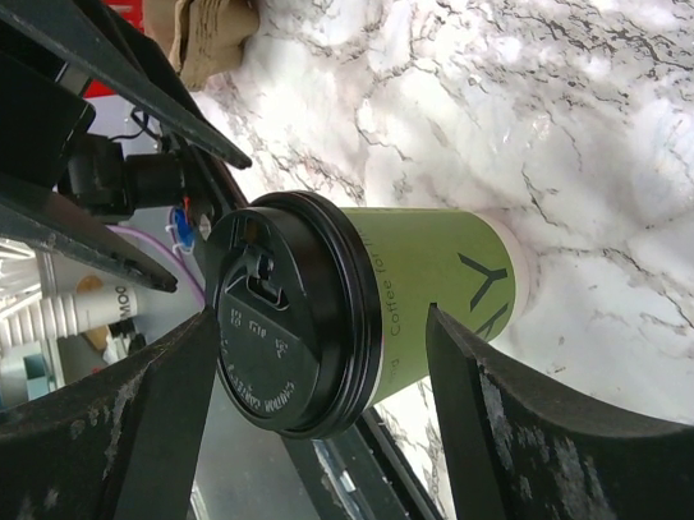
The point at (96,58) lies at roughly 14 cm from the camera.
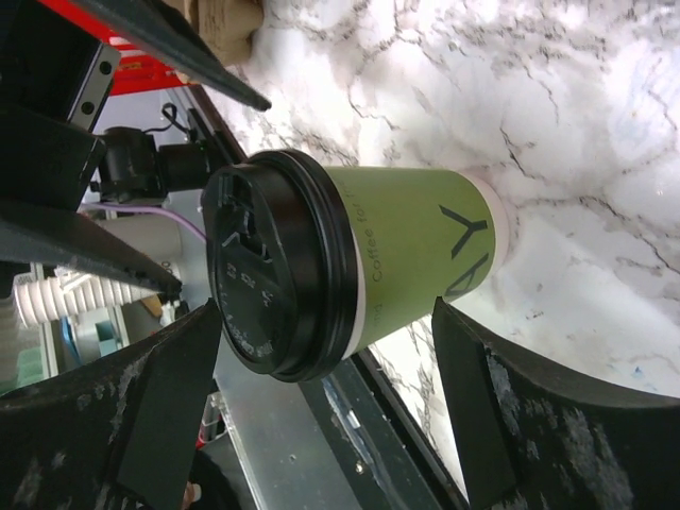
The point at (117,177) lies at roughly 48 cm from the camera.
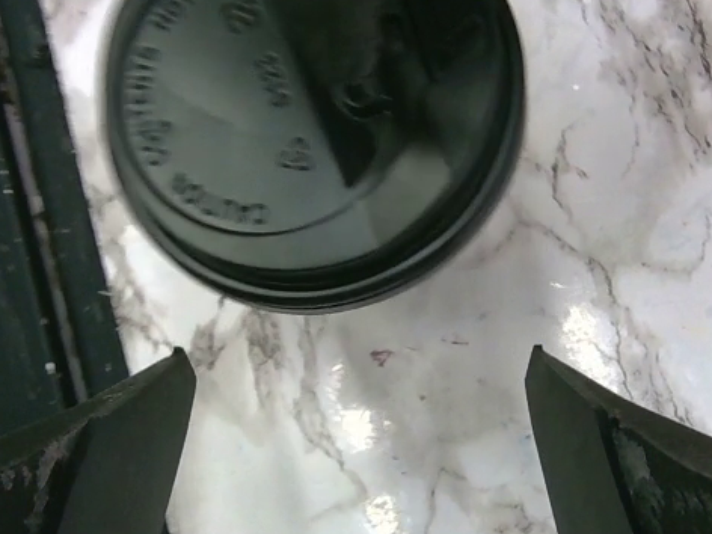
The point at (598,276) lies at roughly 22 cm from the camera.
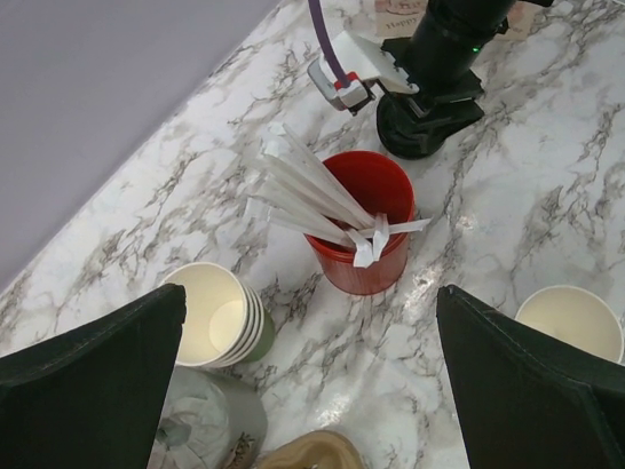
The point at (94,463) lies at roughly 9 cm from the camera.
